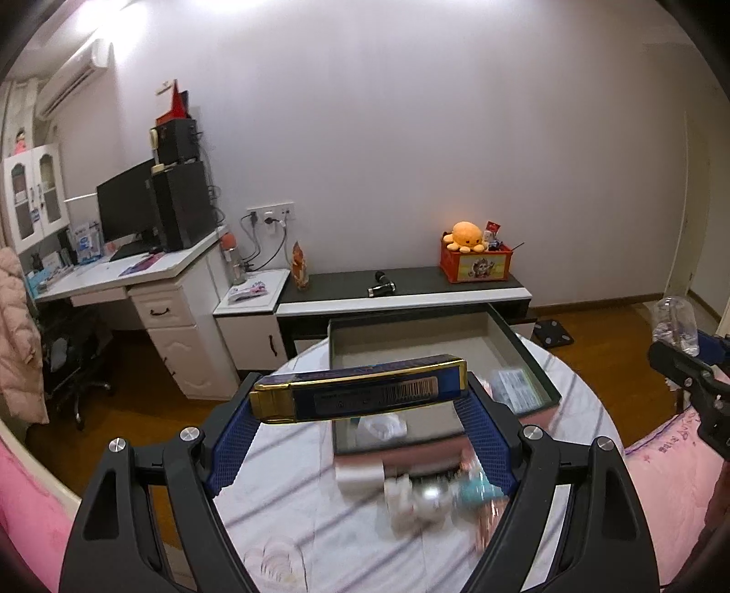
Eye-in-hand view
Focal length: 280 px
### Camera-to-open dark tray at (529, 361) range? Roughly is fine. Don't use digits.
Thirty-three centimetres.

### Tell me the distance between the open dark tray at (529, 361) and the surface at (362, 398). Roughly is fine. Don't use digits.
Thirty-four centimetres.

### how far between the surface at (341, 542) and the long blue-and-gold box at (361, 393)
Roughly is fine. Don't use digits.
Twenty-three centimetres.

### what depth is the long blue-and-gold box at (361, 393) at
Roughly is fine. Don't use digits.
Nine centimetres.

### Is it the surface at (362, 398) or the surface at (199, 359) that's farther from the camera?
The surface at (199, 359).

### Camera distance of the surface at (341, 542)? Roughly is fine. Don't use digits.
Twenty centimetres.

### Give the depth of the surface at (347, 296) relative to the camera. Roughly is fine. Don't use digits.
One hundred twenty-three centimetres.

